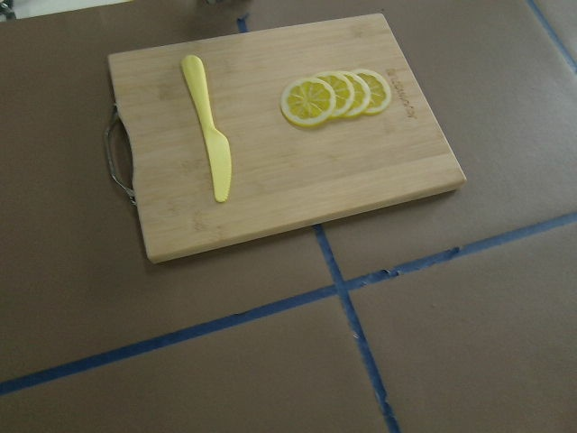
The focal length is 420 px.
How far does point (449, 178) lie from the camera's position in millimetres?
440

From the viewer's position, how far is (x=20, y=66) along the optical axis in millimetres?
466

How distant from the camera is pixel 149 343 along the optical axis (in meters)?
0.369

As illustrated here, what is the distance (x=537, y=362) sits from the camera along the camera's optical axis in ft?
1.282

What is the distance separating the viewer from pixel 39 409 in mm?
342

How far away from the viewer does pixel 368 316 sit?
394 millimetres

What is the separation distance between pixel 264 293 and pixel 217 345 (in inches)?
2.46

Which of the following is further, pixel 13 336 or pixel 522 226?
pixel 522 226

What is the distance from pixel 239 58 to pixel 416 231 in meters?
0.274

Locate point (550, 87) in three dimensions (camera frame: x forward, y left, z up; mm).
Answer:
(521, -326, 163)

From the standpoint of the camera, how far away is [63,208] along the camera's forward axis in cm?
40.8

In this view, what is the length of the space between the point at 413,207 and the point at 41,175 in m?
0.381

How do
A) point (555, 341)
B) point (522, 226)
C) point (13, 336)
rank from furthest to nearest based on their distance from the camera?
point (522, 226) → point (555, 341) → point (13, 336)

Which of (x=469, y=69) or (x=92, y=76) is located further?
(x=469, y=69)

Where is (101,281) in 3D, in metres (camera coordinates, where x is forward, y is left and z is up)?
(0.385, 0.172, -0.058)

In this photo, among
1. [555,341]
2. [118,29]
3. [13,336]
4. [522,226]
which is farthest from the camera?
[118,29]

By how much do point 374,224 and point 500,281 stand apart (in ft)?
0.449

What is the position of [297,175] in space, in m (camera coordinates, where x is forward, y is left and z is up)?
(0.426, -0.009, 0.044)

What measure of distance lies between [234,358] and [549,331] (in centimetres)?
30.1

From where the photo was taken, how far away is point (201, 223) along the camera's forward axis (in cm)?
39.9

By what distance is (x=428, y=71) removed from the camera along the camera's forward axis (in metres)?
0.513

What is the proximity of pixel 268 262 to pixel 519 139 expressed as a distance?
32.8cm

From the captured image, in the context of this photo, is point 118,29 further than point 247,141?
Yes
